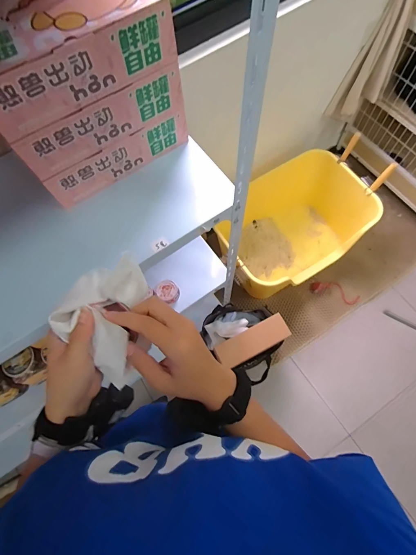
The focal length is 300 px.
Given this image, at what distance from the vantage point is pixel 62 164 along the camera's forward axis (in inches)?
19.28

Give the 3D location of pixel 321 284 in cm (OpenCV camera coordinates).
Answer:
(52.5, 3.3, 140.3)

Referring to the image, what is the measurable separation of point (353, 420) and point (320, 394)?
0.155 m

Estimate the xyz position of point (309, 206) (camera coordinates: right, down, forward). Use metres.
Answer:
(0.505, -0.353, 1.505)

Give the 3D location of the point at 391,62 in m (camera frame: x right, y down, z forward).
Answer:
(0.672, -0.785, 1.112)

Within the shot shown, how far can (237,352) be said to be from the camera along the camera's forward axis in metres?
1.012

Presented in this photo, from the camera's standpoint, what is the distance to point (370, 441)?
1.194 meters

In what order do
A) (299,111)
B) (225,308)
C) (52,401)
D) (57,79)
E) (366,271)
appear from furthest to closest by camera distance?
(366,271)
(299,111)
(225,308)
(57,79)
(52,401)

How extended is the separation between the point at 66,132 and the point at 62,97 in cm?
5.2

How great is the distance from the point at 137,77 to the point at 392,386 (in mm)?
1432

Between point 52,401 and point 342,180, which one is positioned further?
point 342,180

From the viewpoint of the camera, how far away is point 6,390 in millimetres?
756

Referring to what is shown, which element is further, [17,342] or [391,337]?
[391,337]

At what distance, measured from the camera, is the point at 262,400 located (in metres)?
1.315

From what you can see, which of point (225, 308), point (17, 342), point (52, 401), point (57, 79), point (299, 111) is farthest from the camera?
point (299, 111)

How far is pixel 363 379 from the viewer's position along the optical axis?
1.303m

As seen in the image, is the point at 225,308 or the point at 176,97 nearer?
the point at 176,97

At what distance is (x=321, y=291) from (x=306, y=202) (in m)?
0.451

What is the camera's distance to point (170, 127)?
55.8 cm

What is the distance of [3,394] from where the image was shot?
75.6 cm

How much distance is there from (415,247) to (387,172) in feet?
1.576

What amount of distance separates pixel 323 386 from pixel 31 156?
4.263 feet

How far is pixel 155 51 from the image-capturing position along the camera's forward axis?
0.433 meters
